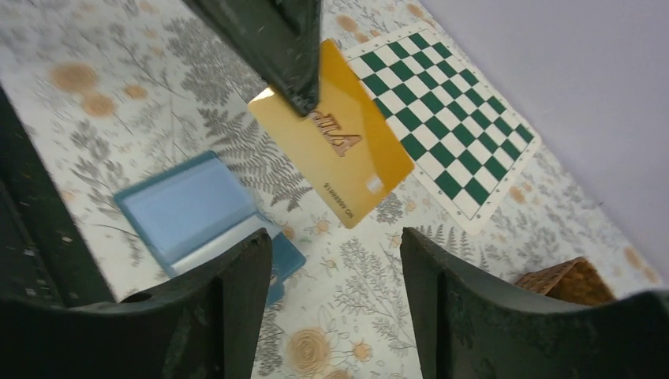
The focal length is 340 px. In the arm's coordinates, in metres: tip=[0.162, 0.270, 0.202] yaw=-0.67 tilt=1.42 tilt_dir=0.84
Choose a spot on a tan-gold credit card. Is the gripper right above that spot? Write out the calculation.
Tan-gold credit card: at (340, 144)
Where the gripper would land: (260, 317)
Gap right in the picture ≈ 0.002 m
Gap up in the picture ≈ 0.052 m
Picture right, in the arm's axes = (cos(yaw), sin(yaw)) = (cos(-0.67), sin(-0.67)) = (0.784, -0.621)
Picture up, in the arm's axes = (-sin(yaw), cos(yaw)) = (0.621, 0.784)
Move = gap right · picture right + gap up · picture up = 0.002 · (0.784, -0.621) + 0.052 · (0.621, 0.784) = (0.034, 0.040) m
Target = tip + move = (0.162, 0.270) + (0.034, 0.040) = (0.196, 0.310) m
Distance to move = √(0.034² + 0.040²) = 0.052 m
Lined up (within 0.02 m)? 0.052 ≥ 0.02, so no
